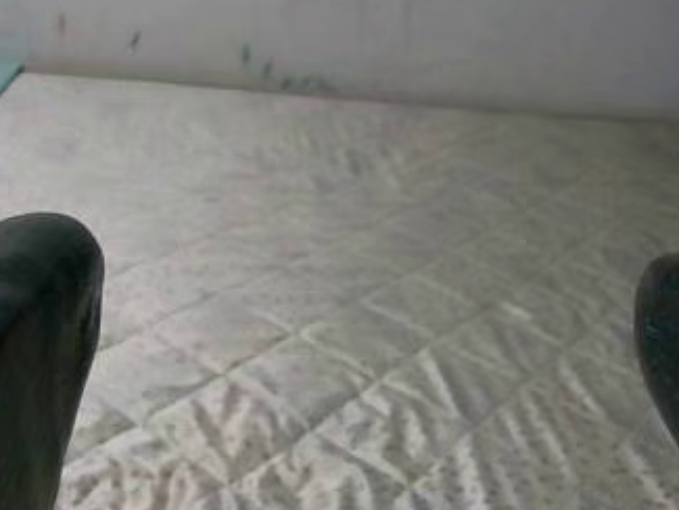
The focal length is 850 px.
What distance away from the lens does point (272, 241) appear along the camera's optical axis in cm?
94.5

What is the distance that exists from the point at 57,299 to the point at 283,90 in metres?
1.374

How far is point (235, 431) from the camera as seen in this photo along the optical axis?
668 millimetres

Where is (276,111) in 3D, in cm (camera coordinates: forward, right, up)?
(131.0, -9.6, 22.0)

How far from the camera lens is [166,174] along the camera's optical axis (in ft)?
3.492

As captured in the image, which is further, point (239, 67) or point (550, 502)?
point (239, 67)

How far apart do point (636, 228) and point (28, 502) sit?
3.629ft

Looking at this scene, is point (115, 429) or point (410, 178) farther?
point (410, 178)

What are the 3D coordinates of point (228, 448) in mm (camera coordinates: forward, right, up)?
(650, -83, -145)

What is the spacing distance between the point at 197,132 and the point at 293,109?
0.191 metres

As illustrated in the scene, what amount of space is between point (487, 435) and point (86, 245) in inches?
25.26

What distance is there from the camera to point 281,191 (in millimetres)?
1065

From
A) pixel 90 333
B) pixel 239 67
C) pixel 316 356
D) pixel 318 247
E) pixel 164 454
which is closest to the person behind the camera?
pixel 90 333

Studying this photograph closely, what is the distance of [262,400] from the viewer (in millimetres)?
704

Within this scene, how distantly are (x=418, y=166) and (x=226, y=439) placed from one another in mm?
634

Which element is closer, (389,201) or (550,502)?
(550,502)

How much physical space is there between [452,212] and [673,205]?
1.123ft

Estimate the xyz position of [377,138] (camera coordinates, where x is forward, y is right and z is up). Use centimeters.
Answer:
(126.8, 5.6, 17.2)

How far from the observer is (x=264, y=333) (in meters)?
0.790

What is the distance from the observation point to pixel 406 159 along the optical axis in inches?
47.88

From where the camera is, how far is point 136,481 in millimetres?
607

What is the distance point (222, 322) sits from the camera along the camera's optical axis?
0.796 m

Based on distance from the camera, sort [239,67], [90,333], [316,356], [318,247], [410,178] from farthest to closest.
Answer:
[239,67] → [410,178] → [318,247] → [316,356] → [90,333]
